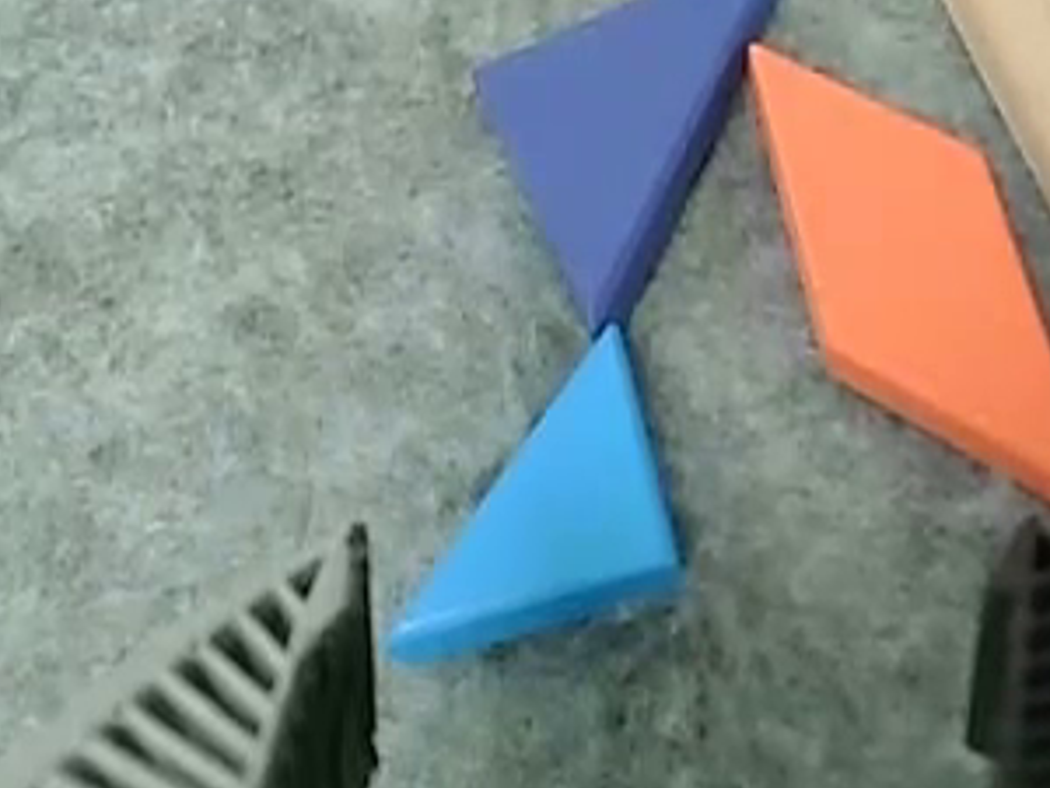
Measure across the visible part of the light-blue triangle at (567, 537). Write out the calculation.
True size ~ 2.3 cm
Edge pixels: (494, 484), (655, 601)
Apparent size = sqrt((655 - 494)**2 + (601 - 484)**2) = 199 px
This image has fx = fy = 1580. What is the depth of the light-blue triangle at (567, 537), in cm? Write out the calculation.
Depth = focal length * true size / apparent size = 1580 * 2.3 / 199 = 18.3 cm
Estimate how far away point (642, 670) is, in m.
0.180
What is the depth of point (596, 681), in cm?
18.0
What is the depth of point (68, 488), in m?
0.204
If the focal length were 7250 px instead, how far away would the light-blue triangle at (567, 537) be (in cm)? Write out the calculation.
Depth = focal length * true size / apparent size = 7250 * 2.3 / 199 = 83.8 cm
